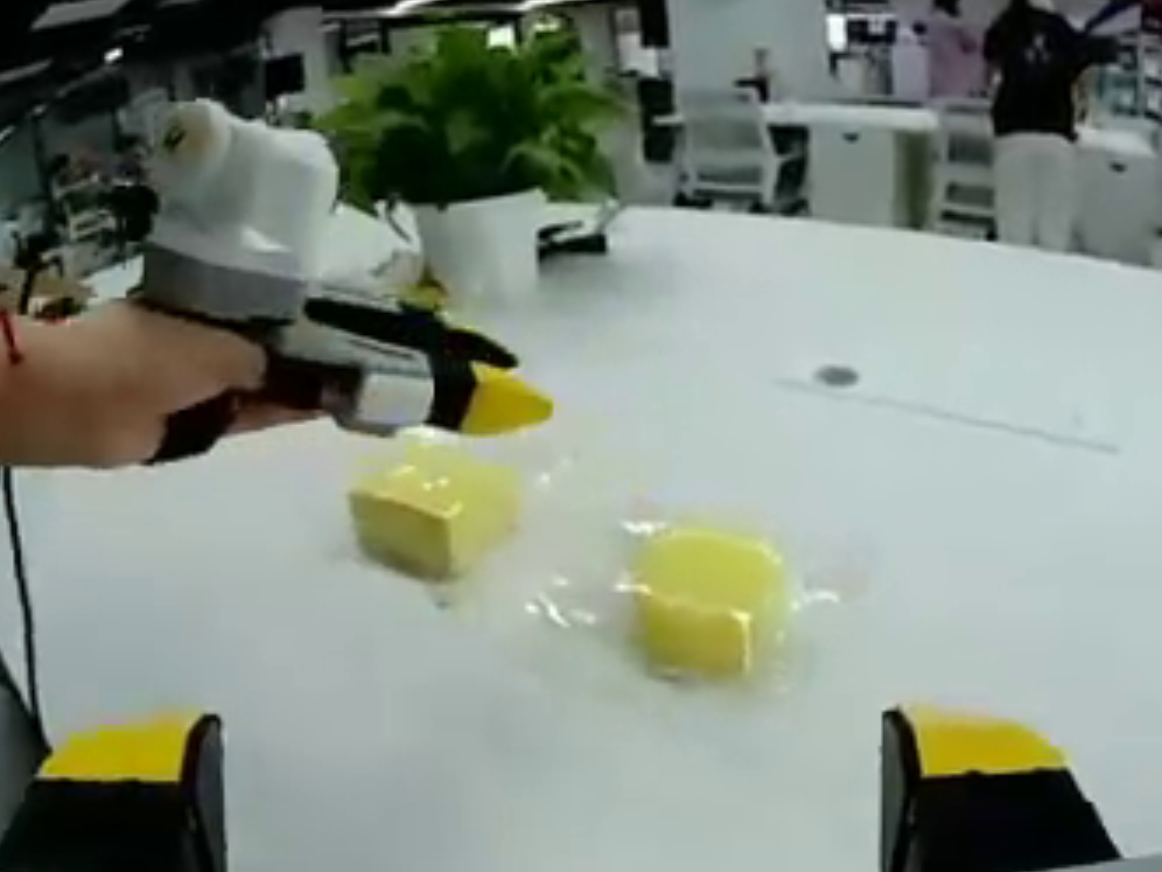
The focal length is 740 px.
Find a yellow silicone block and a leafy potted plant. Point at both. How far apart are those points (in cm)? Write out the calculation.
Yellow silicone block: pixel (712, 586), depth ≈ 33.2 cm
Leafy potted plant: pixel (463, 131), depth ≈ 74.3 cm
Offset in the image plane ≈ 40.5 cm
Depth offset = 74.3 − 33.2 = 41.1 cm
Straight-line distance = √(offset in the image plane² + depth offset²) = √(40.5² + 41.1²) = 57.7 cm
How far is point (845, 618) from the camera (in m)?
0.344
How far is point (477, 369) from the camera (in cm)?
32.8
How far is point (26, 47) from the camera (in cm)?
436.7
